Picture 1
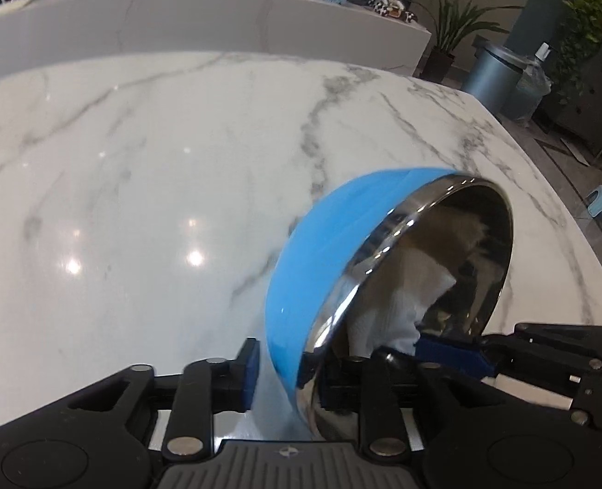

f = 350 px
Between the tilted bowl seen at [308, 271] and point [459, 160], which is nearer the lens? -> the tilted bowl seen at [308, 271]
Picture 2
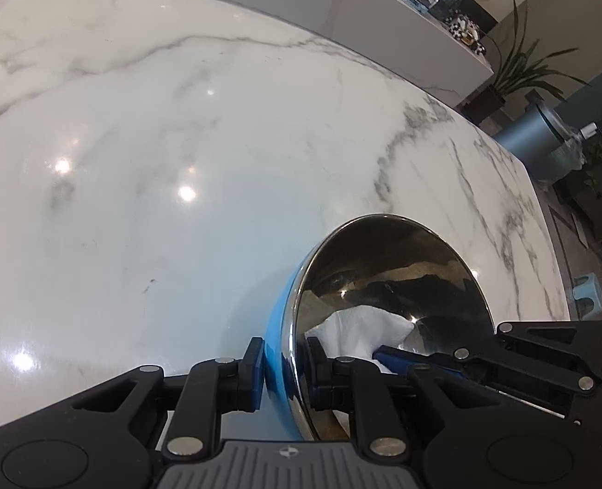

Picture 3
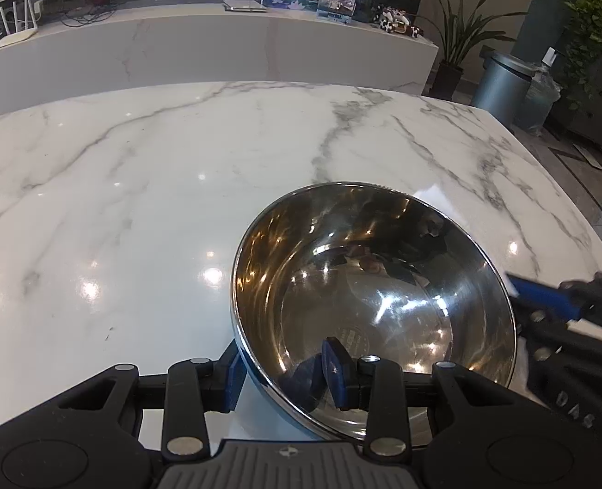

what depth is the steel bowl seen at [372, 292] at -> about 171 millimetres
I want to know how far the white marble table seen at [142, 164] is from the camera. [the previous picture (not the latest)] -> about 187 millimetres
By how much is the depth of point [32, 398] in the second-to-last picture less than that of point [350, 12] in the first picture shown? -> 1063 millimetres
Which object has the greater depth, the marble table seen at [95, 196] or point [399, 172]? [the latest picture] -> point [399, 172]
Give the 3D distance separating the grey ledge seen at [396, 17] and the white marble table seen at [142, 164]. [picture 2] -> about 1314 millimetres
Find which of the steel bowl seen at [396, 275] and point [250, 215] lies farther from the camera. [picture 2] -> point [250, 215]
